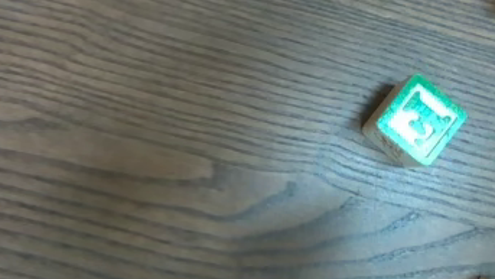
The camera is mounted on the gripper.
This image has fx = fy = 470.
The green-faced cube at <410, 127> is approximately 3 centimeters in width.
